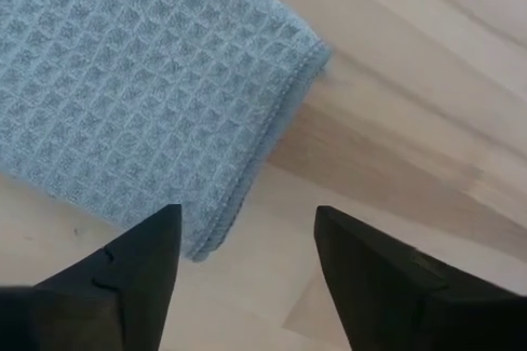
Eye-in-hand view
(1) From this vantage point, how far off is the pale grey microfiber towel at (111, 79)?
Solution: That's 125 mm.
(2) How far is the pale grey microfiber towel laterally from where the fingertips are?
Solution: About 50 mm left.
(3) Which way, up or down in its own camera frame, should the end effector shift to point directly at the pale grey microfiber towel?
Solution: Go up.
